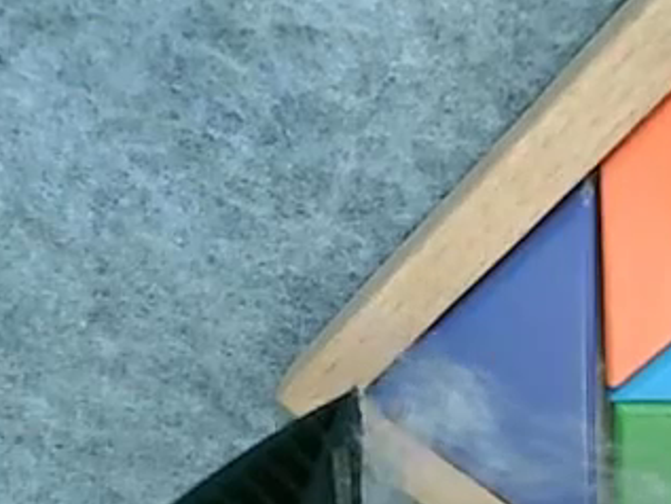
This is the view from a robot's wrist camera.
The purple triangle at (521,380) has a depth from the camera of 6 inches.
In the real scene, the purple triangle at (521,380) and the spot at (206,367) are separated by 2 inches, point to point.
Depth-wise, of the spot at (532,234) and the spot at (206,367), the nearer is the spot at (532,234).
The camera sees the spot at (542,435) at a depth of 6 inches.
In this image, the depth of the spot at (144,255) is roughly 6 inches.
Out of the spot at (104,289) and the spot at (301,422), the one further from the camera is the spot at (104,289).
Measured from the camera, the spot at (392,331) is 6 inches away.
